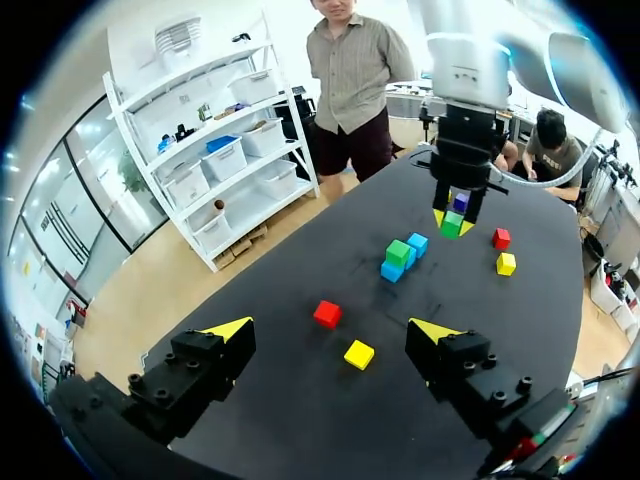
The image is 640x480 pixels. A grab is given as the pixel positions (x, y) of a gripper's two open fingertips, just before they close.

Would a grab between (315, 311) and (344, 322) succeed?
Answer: Yes

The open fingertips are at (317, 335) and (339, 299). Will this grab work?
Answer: Yes

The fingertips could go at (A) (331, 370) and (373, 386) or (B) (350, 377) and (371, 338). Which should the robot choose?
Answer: B

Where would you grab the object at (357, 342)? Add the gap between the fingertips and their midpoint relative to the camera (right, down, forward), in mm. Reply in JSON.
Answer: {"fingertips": [[345, 348], [376, 366]], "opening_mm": 54, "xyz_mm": [44, 161, 268]}

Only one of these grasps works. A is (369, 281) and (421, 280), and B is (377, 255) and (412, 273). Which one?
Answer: B

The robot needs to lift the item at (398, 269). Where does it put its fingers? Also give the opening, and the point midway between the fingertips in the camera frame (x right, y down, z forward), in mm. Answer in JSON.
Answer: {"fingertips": [[383, 255], [408, 270]], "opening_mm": 54, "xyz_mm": [112, 32, 342]}

